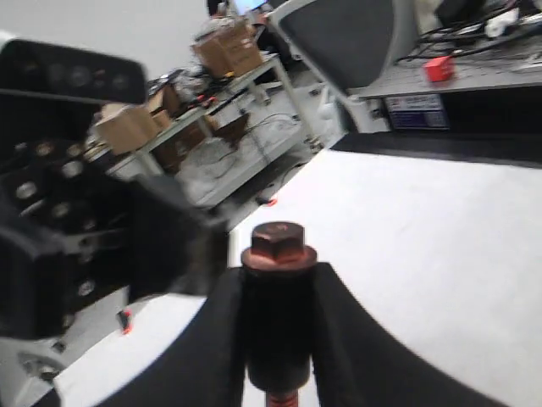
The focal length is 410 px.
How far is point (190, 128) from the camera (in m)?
2.874
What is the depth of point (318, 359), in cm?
10.2
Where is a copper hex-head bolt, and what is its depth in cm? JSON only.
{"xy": [279, 249], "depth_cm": 10.6}
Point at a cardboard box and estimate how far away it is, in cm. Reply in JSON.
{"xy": [230, 50], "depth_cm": 237.7}
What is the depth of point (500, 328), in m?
0.359
